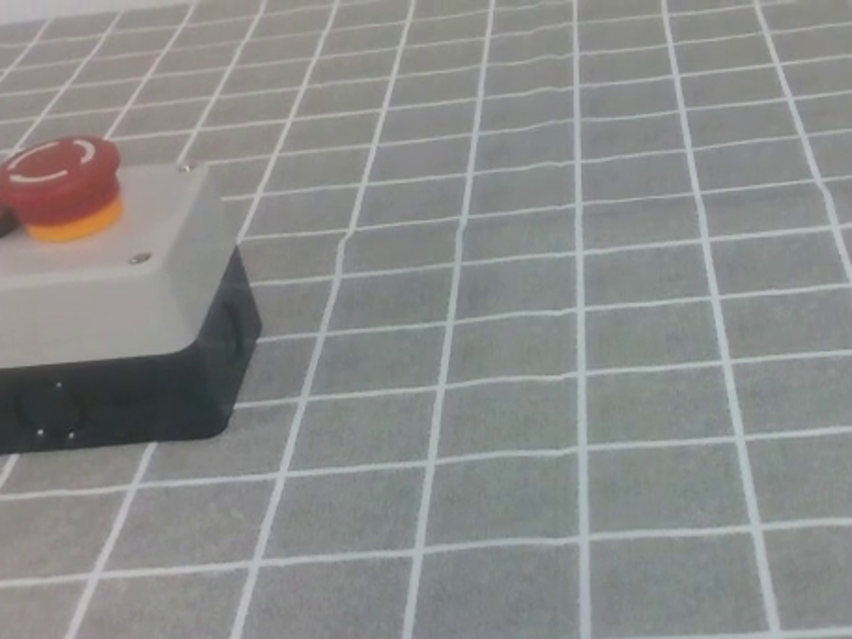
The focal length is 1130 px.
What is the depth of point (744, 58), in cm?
55.1
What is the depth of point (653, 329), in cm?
39.2
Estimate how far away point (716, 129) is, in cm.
49.7
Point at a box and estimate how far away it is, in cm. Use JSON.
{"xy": [79, 301], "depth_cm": 34.2}
